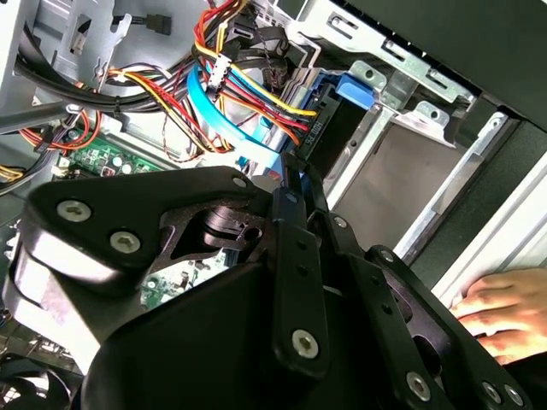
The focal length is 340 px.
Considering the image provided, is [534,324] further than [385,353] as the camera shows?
Yes

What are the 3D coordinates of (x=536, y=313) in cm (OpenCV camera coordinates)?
(26.7, 11.1, 33.8)

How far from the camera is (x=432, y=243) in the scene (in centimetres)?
16.1

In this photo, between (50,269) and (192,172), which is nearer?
(50,269)

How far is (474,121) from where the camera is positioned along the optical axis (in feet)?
0.477

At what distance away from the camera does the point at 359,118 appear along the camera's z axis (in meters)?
0.158

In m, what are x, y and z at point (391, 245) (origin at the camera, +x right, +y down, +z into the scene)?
(0.076, 0.027, 0.214)

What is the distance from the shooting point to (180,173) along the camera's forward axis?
100mm

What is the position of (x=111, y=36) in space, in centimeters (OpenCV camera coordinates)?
(-10.9, -11.3, 22.6)

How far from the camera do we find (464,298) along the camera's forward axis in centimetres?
37.2

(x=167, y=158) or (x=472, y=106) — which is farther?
(x=167, y=158)

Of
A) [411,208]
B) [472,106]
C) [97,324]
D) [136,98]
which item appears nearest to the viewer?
[97,324]

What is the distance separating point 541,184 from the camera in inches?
13.33

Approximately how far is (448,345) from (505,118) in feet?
0.355

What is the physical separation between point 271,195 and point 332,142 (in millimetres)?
54

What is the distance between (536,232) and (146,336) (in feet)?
1.399

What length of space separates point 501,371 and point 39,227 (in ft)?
0.368

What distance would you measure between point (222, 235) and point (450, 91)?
111 mm

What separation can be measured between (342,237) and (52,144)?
25.2 centimetres

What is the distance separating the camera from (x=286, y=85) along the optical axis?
25.5cm

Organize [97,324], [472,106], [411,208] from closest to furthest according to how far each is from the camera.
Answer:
[97,324], [472,106], [411,208]

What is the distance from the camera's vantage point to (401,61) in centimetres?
13.5

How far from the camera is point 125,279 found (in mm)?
67
